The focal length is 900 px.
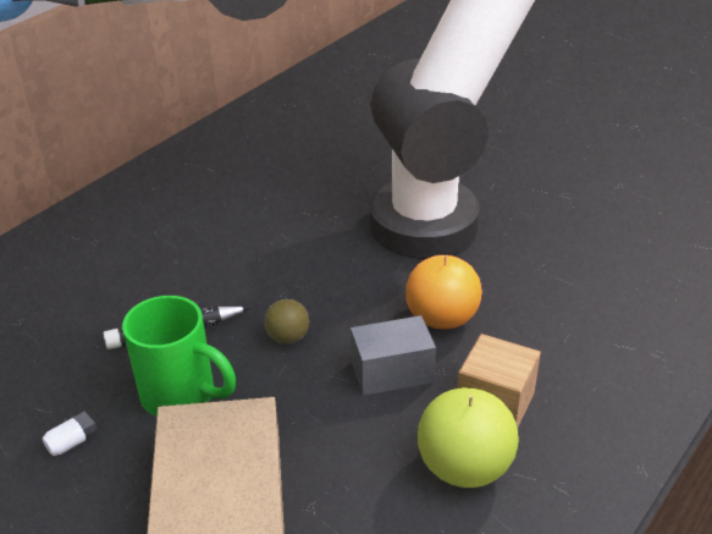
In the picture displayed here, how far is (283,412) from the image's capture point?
0.789 m

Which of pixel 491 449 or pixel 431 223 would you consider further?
pixel 431 223

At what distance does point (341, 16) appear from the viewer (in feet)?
5.110

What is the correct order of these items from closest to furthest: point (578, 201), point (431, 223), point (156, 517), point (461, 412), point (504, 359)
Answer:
point (156, 517) → point (461, 412) → point (504, 359) → point (431, 223) → point (578, 201)

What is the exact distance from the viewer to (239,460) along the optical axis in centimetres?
68.8

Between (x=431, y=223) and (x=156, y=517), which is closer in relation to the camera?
(x=156, y=517)

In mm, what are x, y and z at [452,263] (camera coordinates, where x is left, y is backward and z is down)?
(-90, -847, -3)

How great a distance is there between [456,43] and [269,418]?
392mm

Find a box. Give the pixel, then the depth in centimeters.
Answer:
(216, 500), 65.7 centimeters

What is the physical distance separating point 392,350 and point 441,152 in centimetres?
21.7

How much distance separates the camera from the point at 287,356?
846mm

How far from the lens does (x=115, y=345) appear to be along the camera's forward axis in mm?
849

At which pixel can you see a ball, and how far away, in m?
(286,321), 0.831 m

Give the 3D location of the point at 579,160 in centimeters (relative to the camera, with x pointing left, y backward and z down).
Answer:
(-27.0, -111.0, -12.8)

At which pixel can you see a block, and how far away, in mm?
(392,354), 783 mm

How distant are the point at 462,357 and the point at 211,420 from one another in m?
0.250

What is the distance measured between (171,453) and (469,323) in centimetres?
32.8

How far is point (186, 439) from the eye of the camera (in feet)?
2.313

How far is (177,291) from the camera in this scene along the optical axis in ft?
3.036

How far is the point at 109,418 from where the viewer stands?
2.578ft
